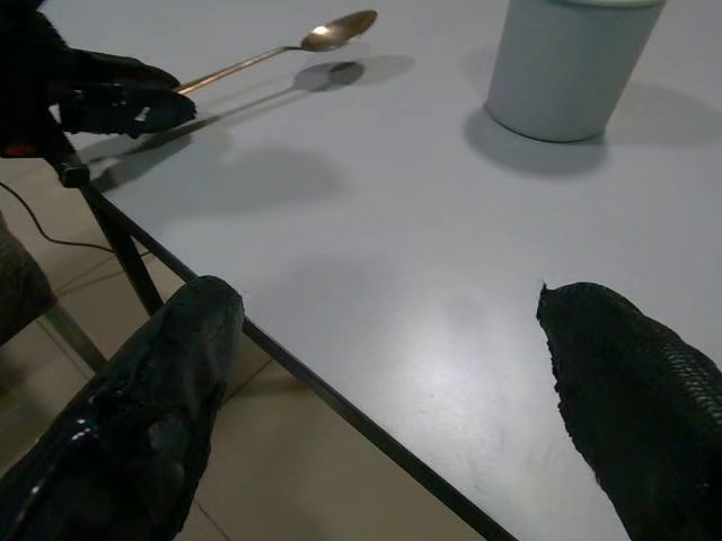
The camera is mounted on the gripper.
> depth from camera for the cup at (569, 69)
23.3 cm.
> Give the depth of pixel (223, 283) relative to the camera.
9.5 cm.
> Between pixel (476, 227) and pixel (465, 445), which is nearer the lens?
Pixel (465, 445).
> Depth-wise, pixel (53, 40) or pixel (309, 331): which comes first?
Pixel (309, 331).
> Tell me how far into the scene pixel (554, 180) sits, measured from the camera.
23.9 cm.
